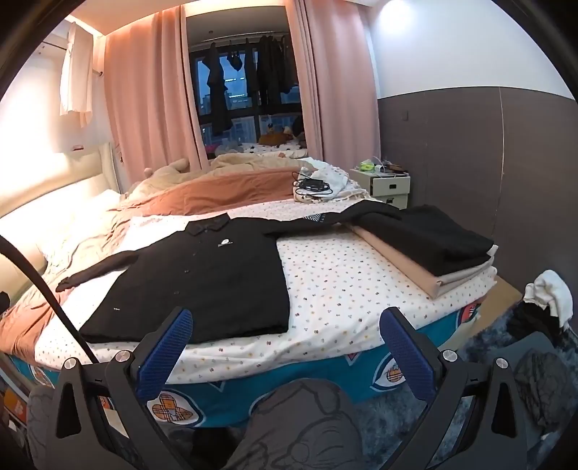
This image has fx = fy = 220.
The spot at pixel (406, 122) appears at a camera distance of 1537 millimeters.
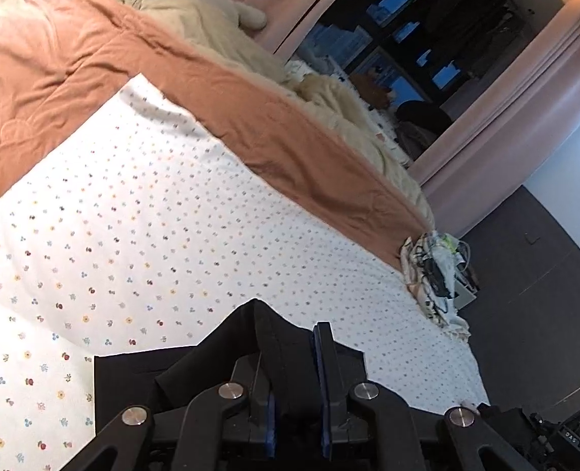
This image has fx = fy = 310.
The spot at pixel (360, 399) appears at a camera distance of 72 millimeters.
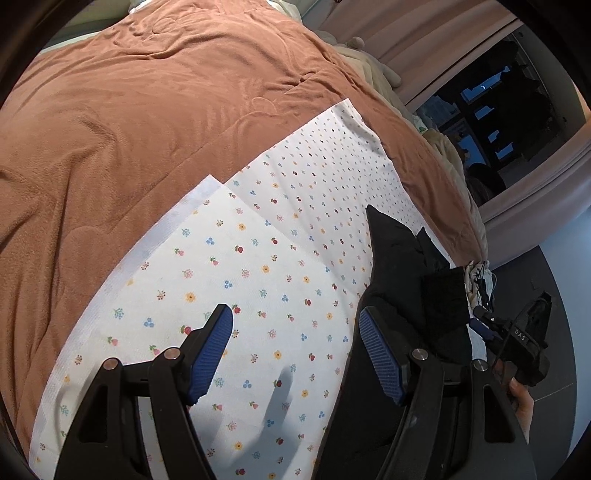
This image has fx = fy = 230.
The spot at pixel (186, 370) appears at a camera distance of 65 millimeters.
